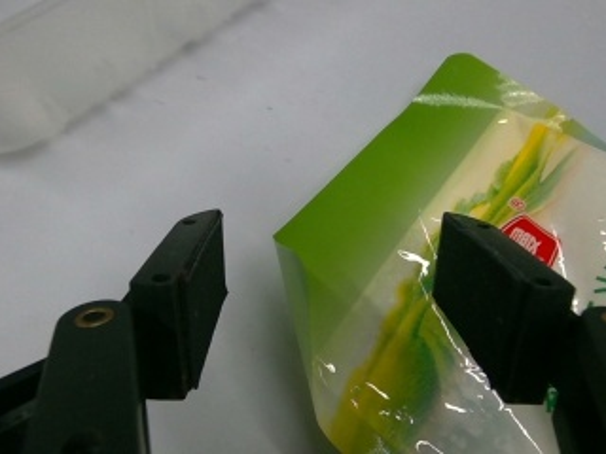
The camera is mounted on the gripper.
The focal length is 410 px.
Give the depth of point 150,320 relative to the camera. Point 150,320 sits about 6.9 cm away.
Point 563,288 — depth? It's about 6.8 cm away.
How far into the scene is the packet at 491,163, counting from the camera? 15.1 cm, roughly.
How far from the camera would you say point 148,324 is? Close to 6.9 cm.
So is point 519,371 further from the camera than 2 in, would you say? yes
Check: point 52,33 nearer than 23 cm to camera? yes
